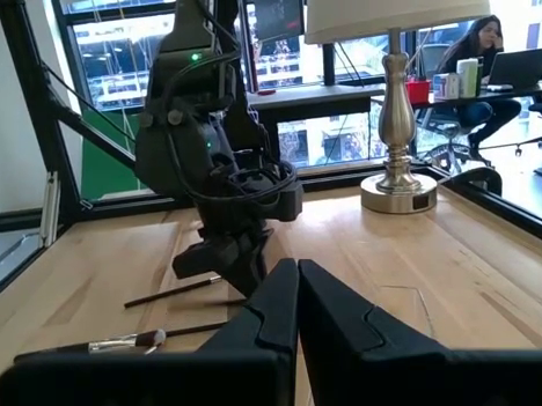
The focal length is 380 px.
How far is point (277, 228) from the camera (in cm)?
61.5
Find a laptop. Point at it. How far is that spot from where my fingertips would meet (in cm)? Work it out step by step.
Where the fingertips would meet: pixel (303, 273), depth: about 10.9 cm
Laptop: pixel (518, 68), depth: about 257.3 cm
Ahead = object depth - fingertip depth = 257.3 - 10.9 = 246.4 cm
Right of the fingertips: about 172.6 cm
Down from the fingertips: about -99.1 cm
Straight-line distance = sqrt(ahead^2 + right^2 + down^2) = sqrt(246.4^2 + 172.6^2 + (-99.1)^2) = 316.7 cm
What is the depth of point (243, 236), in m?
0.378
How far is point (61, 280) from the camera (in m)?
0.525
